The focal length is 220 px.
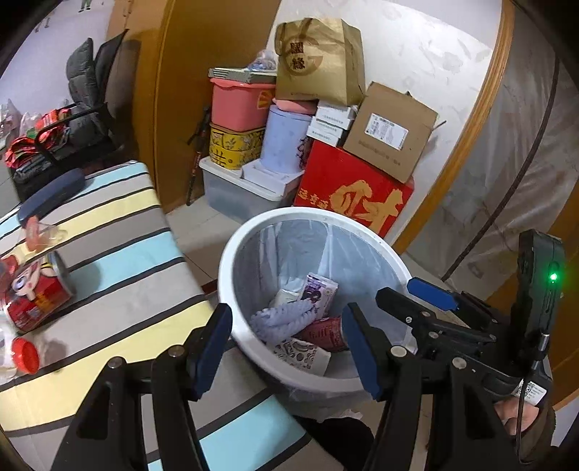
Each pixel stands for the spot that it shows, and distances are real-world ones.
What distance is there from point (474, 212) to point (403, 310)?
1139 millimetres

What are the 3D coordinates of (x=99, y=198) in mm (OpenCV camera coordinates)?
(-275, -79, 237)

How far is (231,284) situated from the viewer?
19.7cm

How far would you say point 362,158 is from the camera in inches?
25.45

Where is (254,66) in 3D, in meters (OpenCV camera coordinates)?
(-0.127, -0.771, 0.684)

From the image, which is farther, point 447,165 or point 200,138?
point 200,138

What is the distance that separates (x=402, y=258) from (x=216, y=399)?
1.221 meters

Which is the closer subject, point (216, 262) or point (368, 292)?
point (368, 292)

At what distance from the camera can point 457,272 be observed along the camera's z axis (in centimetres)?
101.3

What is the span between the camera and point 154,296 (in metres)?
0.178

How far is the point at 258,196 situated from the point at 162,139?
0.445m

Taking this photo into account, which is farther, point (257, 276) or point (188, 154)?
point (188, 154)

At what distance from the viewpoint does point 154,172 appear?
737mm

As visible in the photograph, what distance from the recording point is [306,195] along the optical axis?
0.853 meters

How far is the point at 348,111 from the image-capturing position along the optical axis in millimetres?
576

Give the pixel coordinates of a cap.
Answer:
(25, 355)

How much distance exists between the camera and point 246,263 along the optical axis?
0.264 metres

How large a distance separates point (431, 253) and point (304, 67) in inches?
43.60
